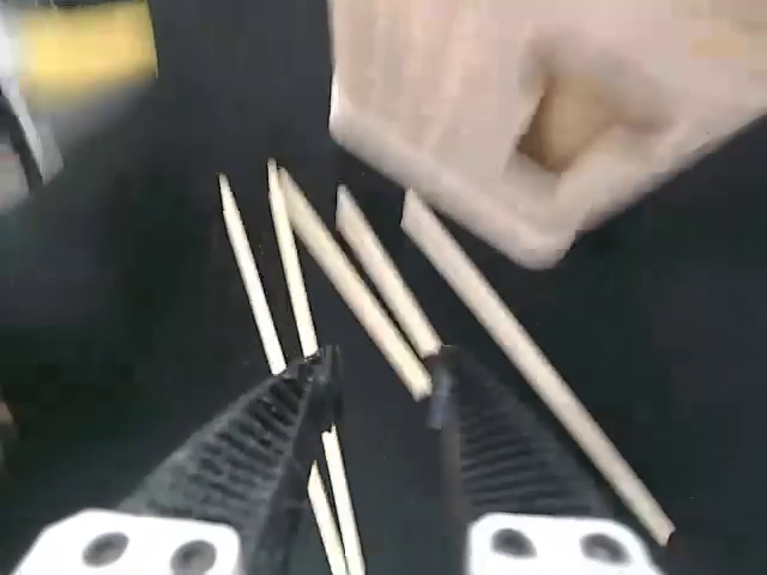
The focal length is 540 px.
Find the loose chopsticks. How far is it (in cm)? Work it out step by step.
Location: (357, 284)
Opposite edges: (280, 186), (425, 393)
Span in the image = sqrt((425 - 280)**2 + (393 - 186)**2) = 253 px
True span ~ 11.5 cm
Distance = focal length * true span / span in the image = 540 * 11.5 / 253 = 24.5 cm
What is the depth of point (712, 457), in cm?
24.4
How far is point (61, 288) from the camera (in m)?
0.24
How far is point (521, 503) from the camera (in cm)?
8.5
